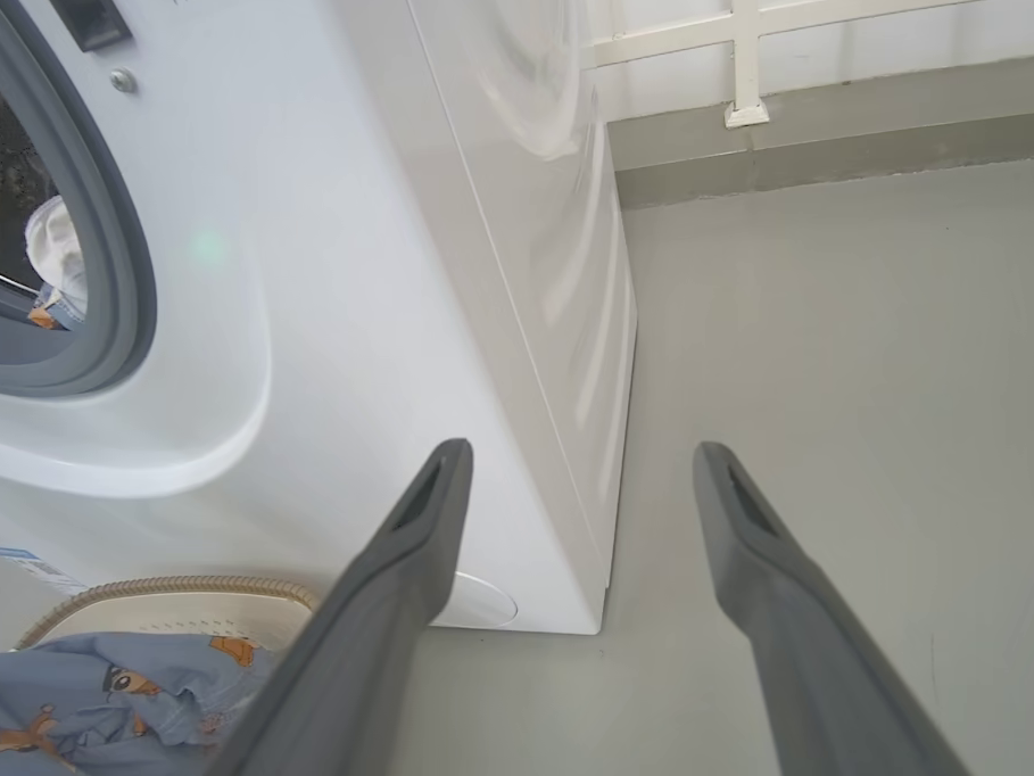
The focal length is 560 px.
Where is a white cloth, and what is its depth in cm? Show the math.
Position in the image: (52, 245)
Endpoints: (40, 206), (71, 305)
Size in pixels = sqrt((71 - 40)^2 + (305 - 206)^2) = 104 px
Physical size ≈ 6.4 cm
Depth = focal length * physical size / size in pixels = 560 * 6.4 / 104 = 34.5 cm
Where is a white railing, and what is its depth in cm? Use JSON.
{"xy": [796, 15], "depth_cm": 81.5}
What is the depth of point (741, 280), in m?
0.715
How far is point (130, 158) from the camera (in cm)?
21.3
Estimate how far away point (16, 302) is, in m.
0.384
